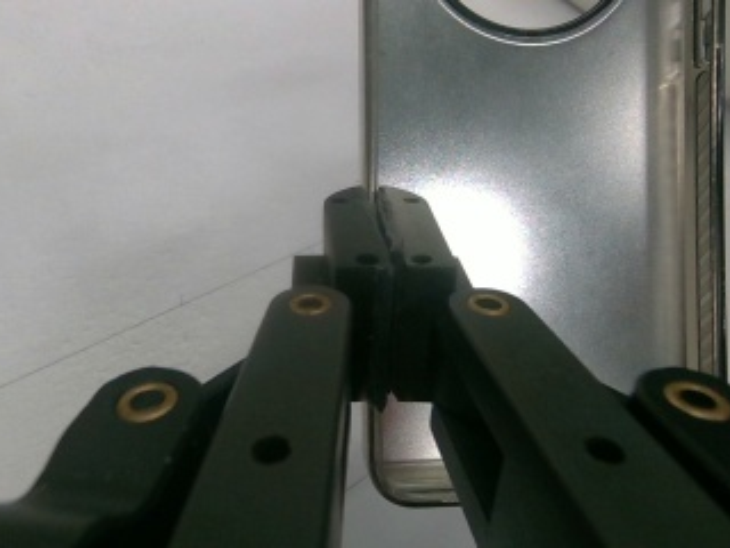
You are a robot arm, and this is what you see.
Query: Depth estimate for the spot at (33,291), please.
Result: Around 18.7 cm
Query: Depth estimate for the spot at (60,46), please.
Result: Around 26.4 cm
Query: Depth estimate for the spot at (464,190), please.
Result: Around 14.6 cm
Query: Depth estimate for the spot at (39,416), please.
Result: Around 16.3 cm
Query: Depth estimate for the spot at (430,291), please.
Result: Around 8.8 cm
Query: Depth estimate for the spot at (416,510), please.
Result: Around 17.4 cm
